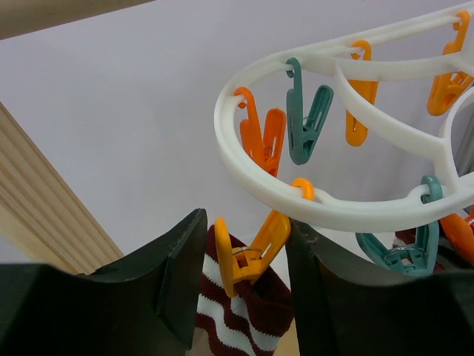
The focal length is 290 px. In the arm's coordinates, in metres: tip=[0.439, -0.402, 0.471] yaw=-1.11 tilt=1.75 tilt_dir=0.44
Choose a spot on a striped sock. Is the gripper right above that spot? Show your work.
Striped sock: at (244, 324)
Spot straight below the gripper: (242, 215)
Offset right in the image ≈ -0.008 m
Offset up in the image ≈ -0.030 m
Image right, in the arm's axes = (cos(yaw), sin(yaw)) = (cos(-1.11), sin(-1.11)) = (0.445, -0.896)
Image up, in the arm's axes = (-sin(yaw), cos(yaw)) = (0.896, 0.445)
Move = offset right × image right + offset up × image up = -0.008 × (0.445, -0.896) + (-0.030) × (0.896, 0.445) = (-0.030, -0.006) m
New position = tip + move = (0.439, -0.402) + (-0.030, -0.006) = (0.409, -0.408) m
Length of the move = √((-0.030)² + (-0.006)²) = 0.031 m
Lined up (within 0.02 m)? 0.031 ≥ 0.02, so no
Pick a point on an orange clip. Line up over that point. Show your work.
Orange clip: at (246, 262)
Spot straight below the gripper: (242, 215)
Offset right in the image ≈ 0.000 m
Offset up in the image ≈ -0.017 m
Image right, in the arm's axes = (cos(yaw), sin(yaw)) = (cos(-1.11), sin(-1.11)) = (0.445, -0.896)
Image up, in the arm's axes = (-sin(yaw), cos(yaw)) = (0.896, 0.445)
Move = offset right × image right + offset up × image up = 0.000 × (0.445, -0.896) + (-0.017) × (0.896, 0.445) = (-0.015, -0.008) m
New position = tip + move = (0.439, -0.402) + (-0.015, -0.008) = (0.424, -0.410) m
Length of the move = √((-0.015)² + (-0.008)²) = 0.017 m
Lined up already (within 0.02 m)? 0.017 < 0.02, so yes
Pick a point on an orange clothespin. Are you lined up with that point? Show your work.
Orange clothespin: at (367, 90)
Spot straight below the gripper: (242, 215)
Offset right in the image ≈ 0.080 m
Offset up in the image ≈ 0.064 m
Image right, in the arm's axes = (cos(yaw), sin(yaw)) = (cos(-1.11), sin(-1.11)) = (0.445, -0.896)
Image up, in the arm's axes = (-sin(yaw), cos(yaw)) = (0.896, 0.445)
Move = offset right × image right + offset up × image up = 0.080 × (0.445, -0.896) + 0.064 × (0.896, 0.445) = (0.093, -0.043) m
New position = tip + move = (0.439, -0.402) + (0.093, -0.043) = (0.532, -0.445) m
Length of the move = √(0.093² + (-0.043)²) = 0.102 m
Lined up (within 0.02 m)? 0.102 ≥ 0.02, so no
